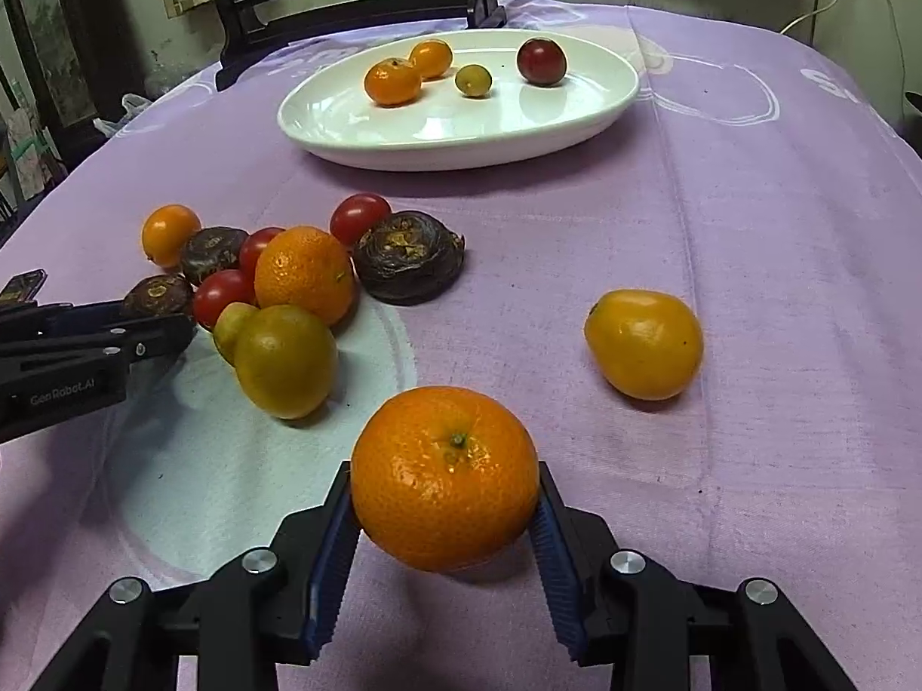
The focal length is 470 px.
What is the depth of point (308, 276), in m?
0.169
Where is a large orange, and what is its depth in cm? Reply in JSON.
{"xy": [444, 470], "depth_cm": 9.3}
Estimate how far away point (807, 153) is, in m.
0.225
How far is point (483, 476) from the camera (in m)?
0.093
